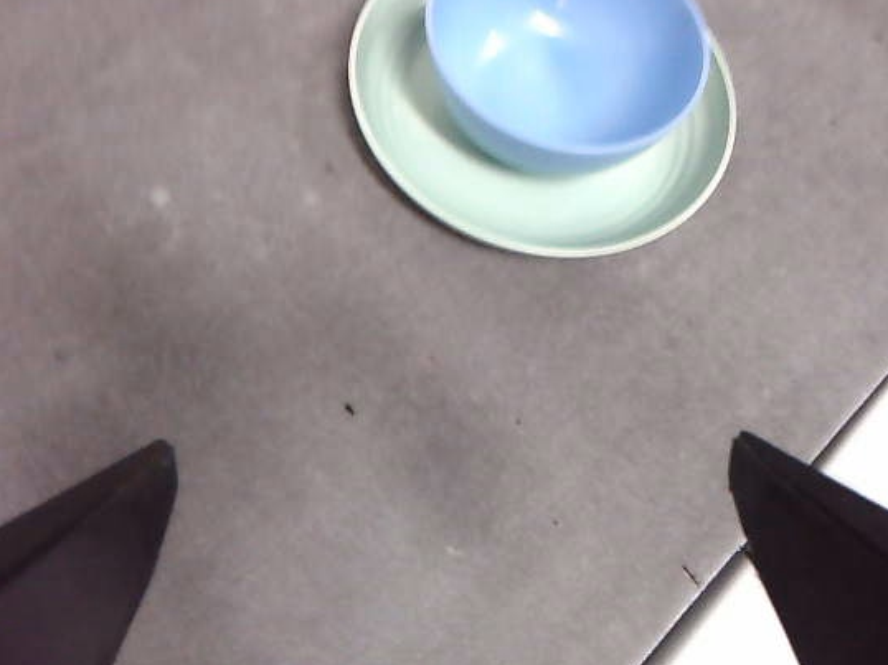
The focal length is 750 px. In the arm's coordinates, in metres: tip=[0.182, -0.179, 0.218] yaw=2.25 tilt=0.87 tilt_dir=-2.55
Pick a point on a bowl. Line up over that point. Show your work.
Bowl: at (565, 42)
Where the gripper would land: (413, 595)
Error right in the picture ≈ 0.078 m
Error up in the picture ≈ 0.281 m
Picture right, in the arm's axes = (cos(yaw), sin(yaw)) = (cos(2.25), sin(2.25)) = (-0.628, 0.778)
Picture up, in the arm's axes = (-sin(yaw), cos(yaw)) = (-0.778, -0.628)
Move = error right × picture right + error up × picture up = 0.078 × (-0.628, 0.778) + 0.281 × (-0.778, -0.628) = (-0.268, -0.116) m
Goal = tip + move = (0.182, -0.179) + (-0.268, -0.116) = (-0.086, -0.295) m
Distance to move = √((-0.268)² + (-0.116)²) = 0.292 m
Lined up already (within 0.02 m)? 0.292 ≥ 0.02, so no
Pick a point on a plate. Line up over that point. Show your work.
Plate: at (575, 213)
Where the gripper would land: (413, 595)
Error right in the picture ≈ 0.077 m
Error up in the picture ≈ 0.175 m
Picture right, in the arm's axes = (cos(yaw), sin(yaw)) = (cos(2.25), sin(2.25)) = (-0.628, 0.778)
Picture up, in the arm's axes = (-sin(yaw), cos(yaw)) = (-0.778, -0.628)
Move = error right × picture right + error up × picture up = 0.077 × (-0.628, 0.778) + 0.175 × (-0.778, -0.628) = (-0.185, -0.050) m
Goal = tip + move = (0.182, -0.179) + (-0.185, -0.050) = (-0.003, -0.229) m
Distance to move = √((-0.185)² + (-0.050)²) = 0.192 m
Lined up already (within 0.02 m)? 0.192 ≥ 0.02, so no
